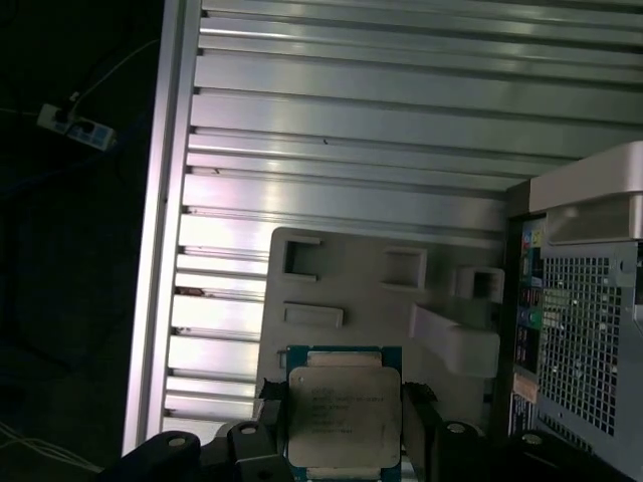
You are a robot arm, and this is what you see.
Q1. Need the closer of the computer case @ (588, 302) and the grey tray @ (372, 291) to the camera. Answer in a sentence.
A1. The computer case is in front.

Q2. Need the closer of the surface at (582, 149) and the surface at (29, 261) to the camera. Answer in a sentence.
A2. The surface at (582, 149) is in front.

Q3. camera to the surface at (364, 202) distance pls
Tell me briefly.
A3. Looks like 39.0 cm.

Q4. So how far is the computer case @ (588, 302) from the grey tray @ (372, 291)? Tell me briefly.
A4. 17.3 cm

